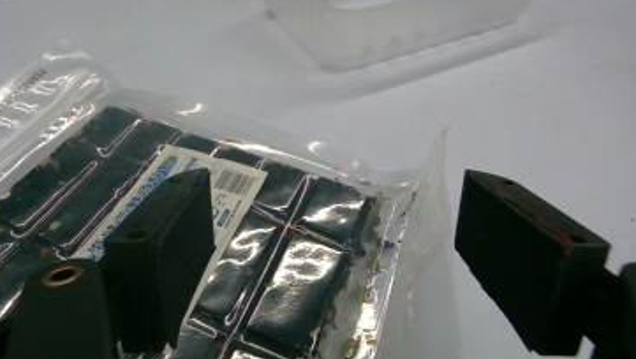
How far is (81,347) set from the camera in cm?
4.9

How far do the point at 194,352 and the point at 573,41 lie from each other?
38.7 cm

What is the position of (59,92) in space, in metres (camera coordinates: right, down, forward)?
(-0.177, -0.060, 0.249)

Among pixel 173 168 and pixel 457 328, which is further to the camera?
pixel 173 168

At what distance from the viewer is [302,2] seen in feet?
0.876

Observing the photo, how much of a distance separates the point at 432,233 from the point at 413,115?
0.308 feet

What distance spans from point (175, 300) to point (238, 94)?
205 millimetres

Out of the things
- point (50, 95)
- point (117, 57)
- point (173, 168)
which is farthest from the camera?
point (117, 57)

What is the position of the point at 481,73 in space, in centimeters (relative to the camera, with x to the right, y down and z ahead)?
(12.6, -8.3, 29.9)

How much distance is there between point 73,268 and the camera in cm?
6.5

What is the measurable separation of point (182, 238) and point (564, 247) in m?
0.073

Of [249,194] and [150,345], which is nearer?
[150,345]

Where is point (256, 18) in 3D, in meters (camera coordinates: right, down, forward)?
(-0.055, -0.143, 0.333)

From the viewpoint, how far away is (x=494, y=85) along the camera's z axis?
28.9 cm

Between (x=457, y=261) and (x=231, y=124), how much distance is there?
0.498 ft

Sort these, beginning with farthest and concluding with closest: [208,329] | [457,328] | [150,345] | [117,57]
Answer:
[117,57], [457,328], [208,329], [150,345]

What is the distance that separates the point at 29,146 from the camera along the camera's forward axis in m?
0.215

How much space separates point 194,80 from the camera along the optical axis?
26.8 cm

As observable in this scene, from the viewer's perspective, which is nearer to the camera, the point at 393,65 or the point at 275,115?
the point at 275,115

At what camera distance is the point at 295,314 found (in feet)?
0.491

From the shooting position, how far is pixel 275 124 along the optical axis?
9.57 inches

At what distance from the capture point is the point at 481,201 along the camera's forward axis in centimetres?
9.2

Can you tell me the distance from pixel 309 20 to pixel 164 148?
0.142 metres
